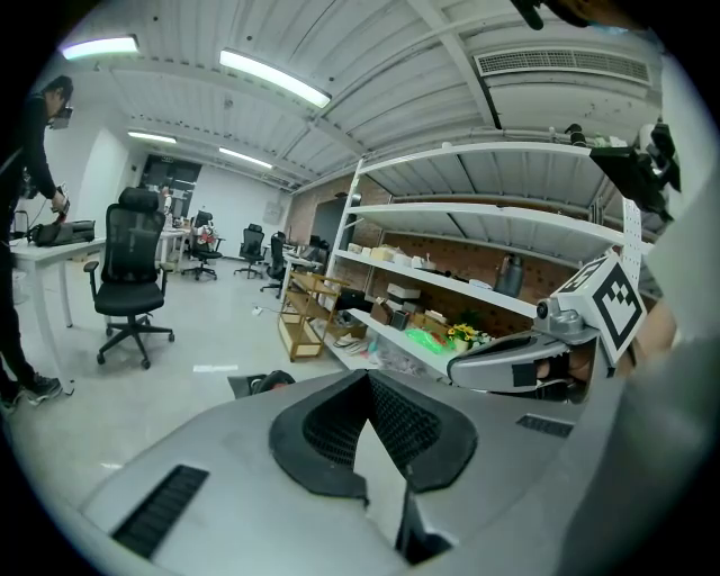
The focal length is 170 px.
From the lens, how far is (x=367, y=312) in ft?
4.432

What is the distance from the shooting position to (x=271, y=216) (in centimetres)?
478.1

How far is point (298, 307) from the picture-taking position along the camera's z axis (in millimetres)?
1445

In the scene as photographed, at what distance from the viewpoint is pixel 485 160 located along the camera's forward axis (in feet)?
2.582

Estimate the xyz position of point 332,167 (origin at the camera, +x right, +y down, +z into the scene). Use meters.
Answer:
(-0.738, -2.770, 3.388)

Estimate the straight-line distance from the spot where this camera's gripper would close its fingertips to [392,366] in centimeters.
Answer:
139.6

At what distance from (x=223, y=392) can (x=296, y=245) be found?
3508 mm

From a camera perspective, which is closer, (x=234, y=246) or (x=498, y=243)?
(x=498, y=243)

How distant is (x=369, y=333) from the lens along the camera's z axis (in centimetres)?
180.8

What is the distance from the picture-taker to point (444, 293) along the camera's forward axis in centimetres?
145.9

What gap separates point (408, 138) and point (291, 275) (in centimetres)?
243.3

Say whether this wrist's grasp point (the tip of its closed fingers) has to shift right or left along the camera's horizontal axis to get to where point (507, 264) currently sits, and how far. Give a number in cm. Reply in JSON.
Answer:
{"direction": "right", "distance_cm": 70.5}

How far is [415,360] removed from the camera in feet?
4.729

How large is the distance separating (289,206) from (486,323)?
19.714 ft

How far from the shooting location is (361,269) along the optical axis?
229.4 centimetres

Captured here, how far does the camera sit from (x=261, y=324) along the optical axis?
1.745m

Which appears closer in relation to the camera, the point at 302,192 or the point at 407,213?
the point at 407,213

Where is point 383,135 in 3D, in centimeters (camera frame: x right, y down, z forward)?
(27.2, -224.8, 200.6)

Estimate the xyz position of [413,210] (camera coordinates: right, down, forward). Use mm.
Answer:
(318, -500, 1030)

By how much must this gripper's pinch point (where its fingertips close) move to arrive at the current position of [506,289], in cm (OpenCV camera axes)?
(69.8, -4.2, 59.1)

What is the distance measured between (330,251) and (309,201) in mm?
2600

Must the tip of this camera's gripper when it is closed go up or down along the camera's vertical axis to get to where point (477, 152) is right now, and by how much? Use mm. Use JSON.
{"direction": "up", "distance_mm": 852}

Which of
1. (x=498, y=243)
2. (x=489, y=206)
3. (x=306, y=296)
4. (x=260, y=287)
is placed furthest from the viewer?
(x=260, y=287)

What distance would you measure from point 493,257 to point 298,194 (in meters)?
5.439

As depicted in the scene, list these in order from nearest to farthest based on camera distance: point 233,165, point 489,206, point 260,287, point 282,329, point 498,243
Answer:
point 489,206, point 498,243, point 282,329, point 260,287, point 233,165

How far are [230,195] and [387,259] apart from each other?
5.328 metres

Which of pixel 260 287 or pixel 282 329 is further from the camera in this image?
pixel 260 287
